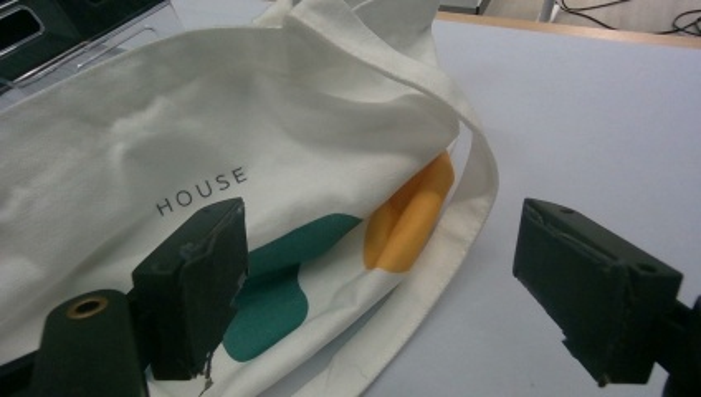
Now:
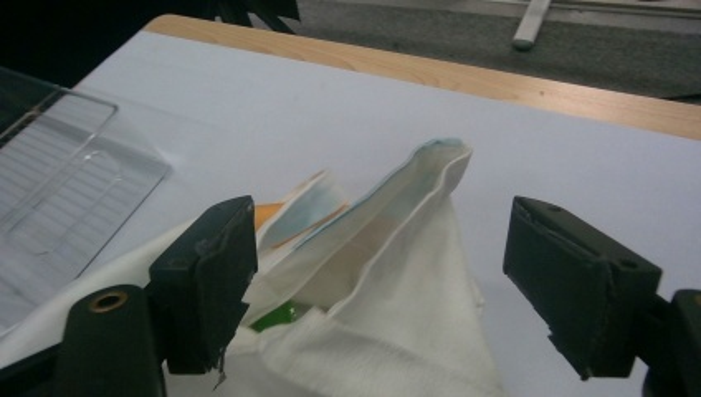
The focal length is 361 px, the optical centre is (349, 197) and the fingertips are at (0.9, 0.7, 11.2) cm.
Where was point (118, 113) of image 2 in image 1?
[168, 5]
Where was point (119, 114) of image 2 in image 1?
[169, 6]
